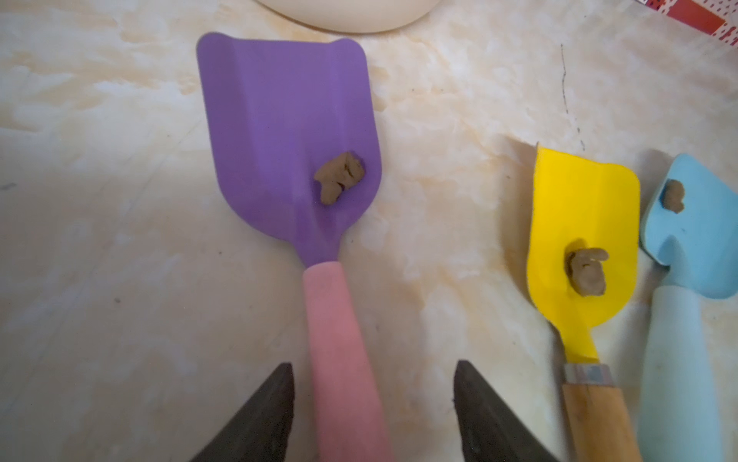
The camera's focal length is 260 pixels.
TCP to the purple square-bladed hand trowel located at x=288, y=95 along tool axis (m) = 0.071
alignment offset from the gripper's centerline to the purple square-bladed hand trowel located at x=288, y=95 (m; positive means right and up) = [-0.039, 0.085]
